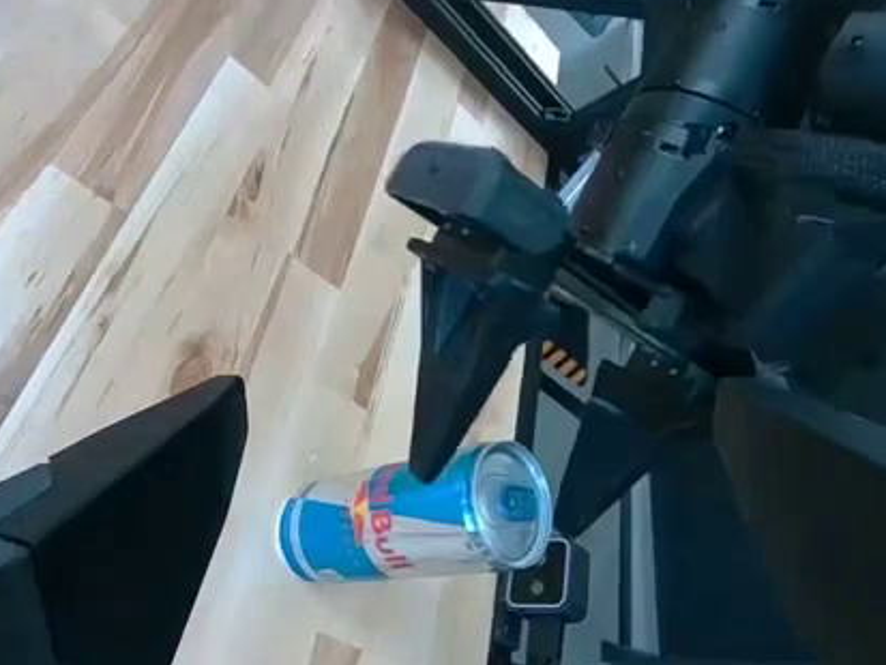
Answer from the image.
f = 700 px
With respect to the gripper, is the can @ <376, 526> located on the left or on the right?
left
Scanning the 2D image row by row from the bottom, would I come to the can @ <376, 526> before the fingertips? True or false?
true
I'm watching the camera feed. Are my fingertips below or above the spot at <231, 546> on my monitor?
above
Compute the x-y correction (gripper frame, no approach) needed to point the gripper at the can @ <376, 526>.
left 0.034 m, down 0.152 m
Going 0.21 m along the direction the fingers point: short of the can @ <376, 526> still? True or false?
false
